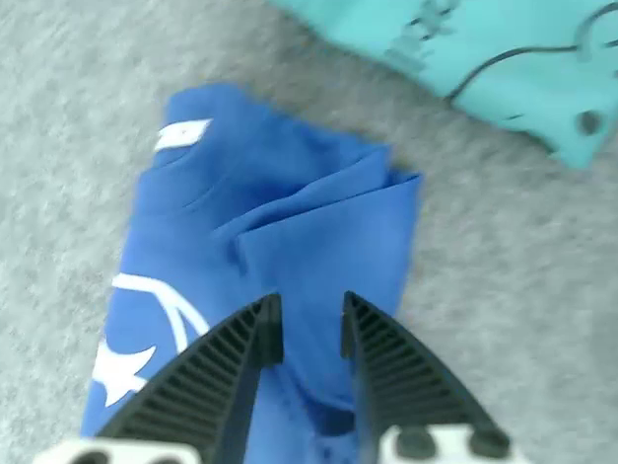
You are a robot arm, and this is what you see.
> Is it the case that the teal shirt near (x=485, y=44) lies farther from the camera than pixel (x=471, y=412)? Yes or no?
yes
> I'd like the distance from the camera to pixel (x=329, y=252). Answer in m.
0.21 m
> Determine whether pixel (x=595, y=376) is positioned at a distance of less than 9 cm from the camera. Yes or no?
no
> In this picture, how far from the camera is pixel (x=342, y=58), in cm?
22 cm
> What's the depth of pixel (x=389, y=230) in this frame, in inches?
8 in
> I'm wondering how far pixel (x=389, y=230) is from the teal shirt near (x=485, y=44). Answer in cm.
9 cm
